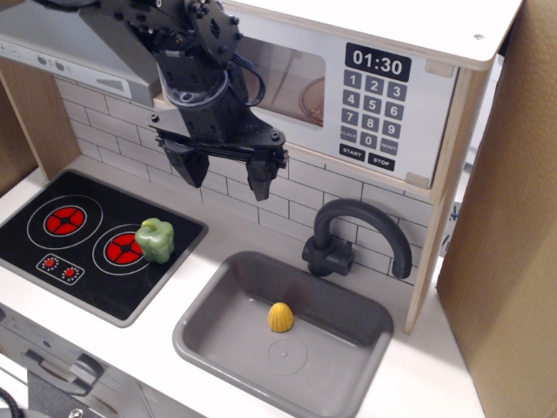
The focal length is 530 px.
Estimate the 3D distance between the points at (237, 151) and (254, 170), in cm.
2.0
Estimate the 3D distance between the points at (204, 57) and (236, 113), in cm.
6.6
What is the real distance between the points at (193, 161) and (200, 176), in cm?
2.0
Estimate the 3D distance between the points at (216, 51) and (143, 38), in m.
0.042
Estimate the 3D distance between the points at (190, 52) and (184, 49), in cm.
0.5
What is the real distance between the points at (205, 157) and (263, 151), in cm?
7.7
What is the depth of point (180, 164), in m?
0.399
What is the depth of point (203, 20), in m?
0.280
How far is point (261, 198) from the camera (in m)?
0.406
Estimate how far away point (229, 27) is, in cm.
31.3
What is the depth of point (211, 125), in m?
0.349
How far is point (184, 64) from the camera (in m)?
0.305
